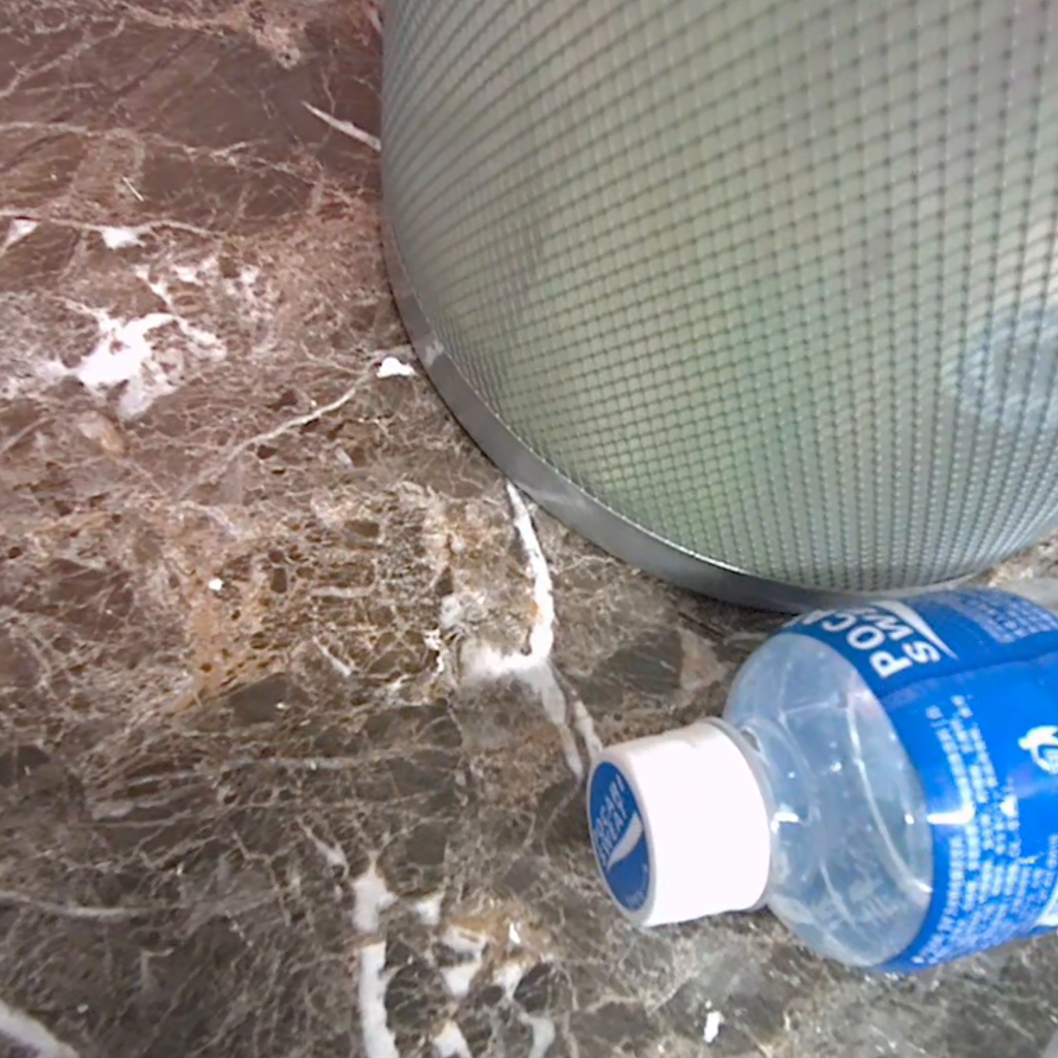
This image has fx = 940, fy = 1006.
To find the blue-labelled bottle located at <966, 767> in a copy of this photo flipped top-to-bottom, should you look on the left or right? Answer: right
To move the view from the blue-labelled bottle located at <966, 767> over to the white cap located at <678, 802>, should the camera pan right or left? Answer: left
